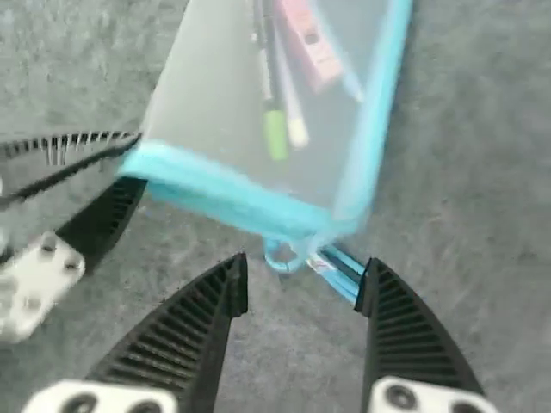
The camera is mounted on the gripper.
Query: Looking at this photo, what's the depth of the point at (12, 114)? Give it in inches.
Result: 10.1
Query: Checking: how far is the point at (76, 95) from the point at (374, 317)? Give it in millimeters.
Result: 246
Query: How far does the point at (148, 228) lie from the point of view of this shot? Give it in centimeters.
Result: 27.1
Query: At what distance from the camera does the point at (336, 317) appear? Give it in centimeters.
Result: 28.6
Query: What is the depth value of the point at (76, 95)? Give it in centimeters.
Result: 25.8
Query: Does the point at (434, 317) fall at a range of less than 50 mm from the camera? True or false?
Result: False.
